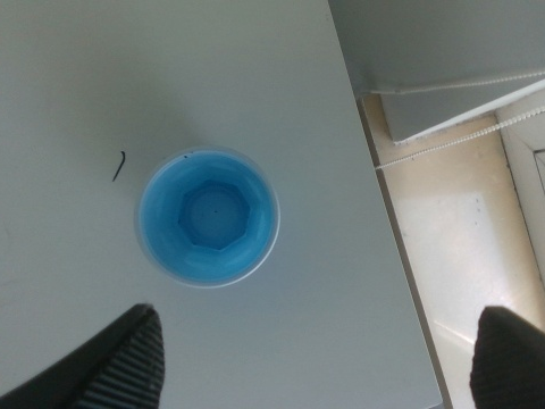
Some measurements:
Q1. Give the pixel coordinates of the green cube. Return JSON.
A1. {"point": null}

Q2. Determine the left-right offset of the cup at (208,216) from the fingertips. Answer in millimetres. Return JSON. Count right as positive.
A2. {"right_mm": -62}

